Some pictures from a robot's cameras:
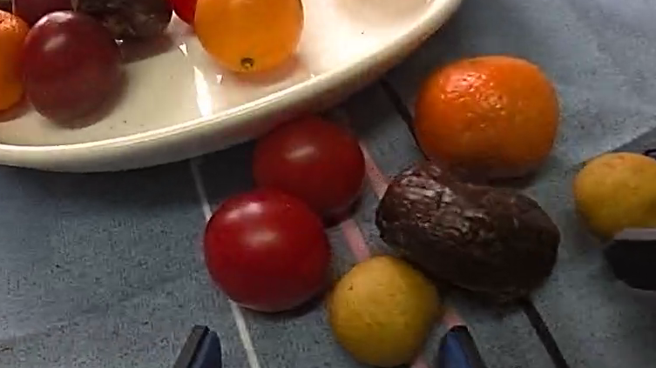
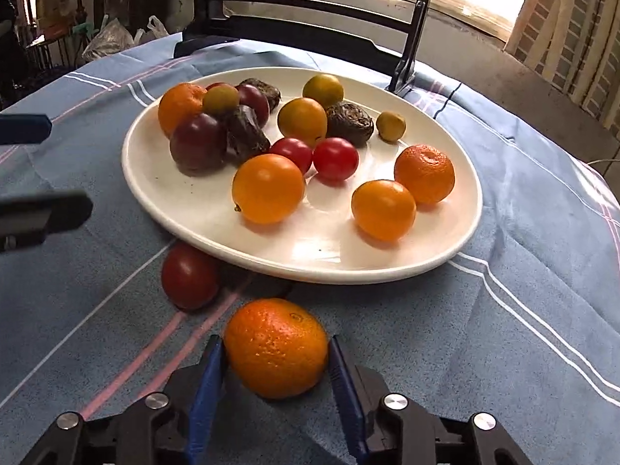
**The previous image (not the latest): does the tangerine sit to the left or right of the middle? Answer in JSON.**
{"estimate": "right"}

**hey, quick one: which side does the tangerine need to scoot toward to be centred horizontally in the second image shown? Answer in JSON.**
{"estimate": "right"}

